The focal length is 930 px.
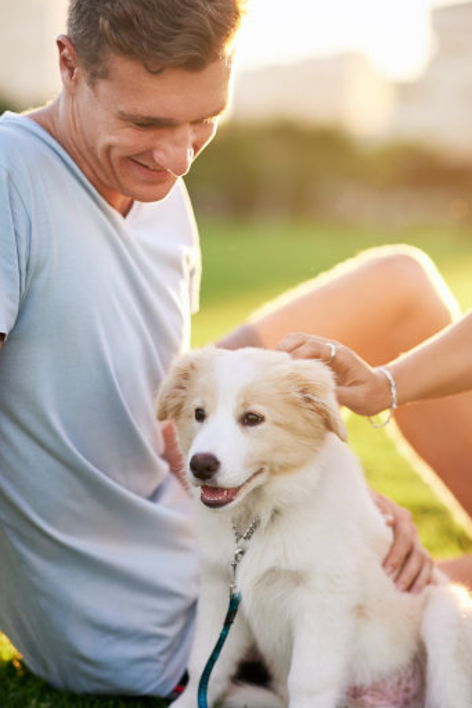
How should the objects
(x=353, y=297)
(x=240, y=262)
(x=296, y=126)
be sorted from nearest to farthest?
(x=353, y=297) → (x=240, y=262) → (x=296, y=126)

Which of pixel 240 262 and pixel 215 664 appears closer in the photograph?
pixel 215 664

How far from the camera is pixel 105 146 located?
2.36 metres

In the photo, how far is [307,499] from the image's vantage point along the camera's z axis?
239cm

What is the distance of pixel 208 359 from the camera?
2.44 meters

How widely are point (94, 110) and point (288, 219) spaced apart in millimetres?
35282

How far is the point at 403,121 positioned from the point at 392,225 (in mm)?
14407

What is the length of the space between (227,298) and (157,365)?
11.0m

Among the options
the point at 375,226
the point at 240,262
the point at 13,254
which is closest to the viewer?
the point at 13,254

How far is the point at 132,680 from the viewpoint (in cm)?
259

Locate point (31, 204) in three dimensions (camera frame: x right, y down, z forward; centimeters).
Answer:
(-49, -36, 222)

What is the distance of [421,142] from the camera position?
138 feet

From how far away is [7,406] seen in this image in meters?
2.31

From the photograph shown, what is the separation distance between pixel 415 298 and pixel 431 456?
1.69ft

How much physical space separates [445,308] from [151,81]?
1257 millimetres

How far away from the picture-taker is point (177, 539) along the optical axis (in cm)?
271

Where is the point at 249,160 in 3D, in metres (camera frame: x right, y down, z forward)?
(0.59, -8.30, 39.75)

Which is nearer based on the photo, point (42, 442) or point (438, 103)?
point (42, 442)

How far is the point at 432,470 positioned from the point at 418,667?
72cm

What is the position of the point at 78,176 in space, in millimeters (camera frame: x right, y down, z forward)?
(-406, -456, 2396)

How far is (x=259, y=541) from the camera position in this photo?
2.40m

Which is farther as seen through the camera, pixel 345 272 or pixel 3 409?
pixel 345 272

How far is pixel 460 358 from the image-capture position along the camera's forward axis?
2.56m
